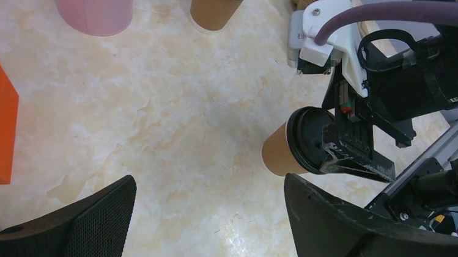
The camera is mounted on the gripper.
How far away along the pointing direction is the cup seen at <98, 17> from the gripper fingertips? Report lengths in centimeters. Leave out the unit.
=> 28.0
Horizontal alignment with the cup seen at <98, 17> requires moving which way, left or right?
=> left
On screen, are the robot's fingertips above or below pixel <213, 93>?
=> below
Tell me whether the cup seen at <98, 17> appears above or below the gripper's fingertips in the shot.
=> above
